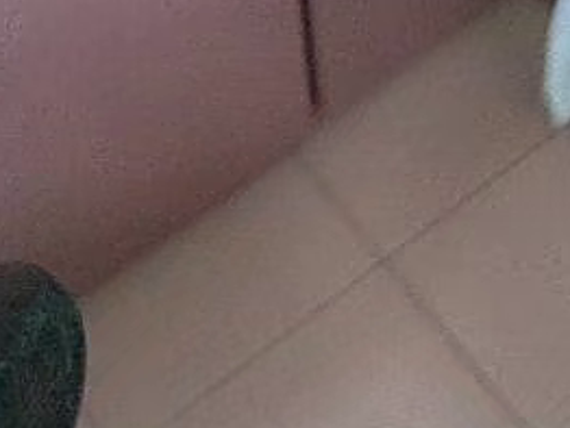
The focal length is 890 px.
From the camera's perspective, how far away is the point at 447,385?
2.508ft

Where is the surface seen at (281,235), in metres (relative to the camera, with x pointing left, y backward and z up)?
(0.003, -0.838, -0.022)

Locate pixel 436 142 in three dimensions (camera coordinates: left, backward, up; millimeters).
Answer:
(-145, -844, 68)

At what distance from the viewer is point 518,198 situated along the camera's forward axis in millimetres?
814

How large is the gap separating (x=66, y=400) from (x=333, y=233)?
2.419 feet

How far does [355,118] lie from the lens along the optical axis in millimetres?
866

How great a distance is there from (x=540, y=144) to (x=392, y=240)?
0.168 metres

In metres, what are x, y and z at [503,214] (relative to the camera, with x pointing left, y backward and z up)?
(-0.203, -0.810, -0.001)

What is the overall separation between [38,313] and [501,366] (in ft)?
2.361

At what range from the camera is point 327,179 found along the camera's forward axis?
850mm

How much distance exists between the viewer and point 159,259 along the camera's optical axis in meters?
0.849

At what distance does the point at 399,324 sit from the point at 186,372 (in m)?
0.202

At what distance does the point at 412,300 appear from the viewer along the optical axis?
0.796 meters

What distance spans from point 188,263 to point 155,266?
3.2cm

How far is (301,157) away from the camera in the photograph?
0.861 meters

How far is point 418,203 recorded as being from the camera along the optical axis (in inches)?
32.57

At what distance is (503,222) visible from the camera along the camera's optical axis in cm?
80.8
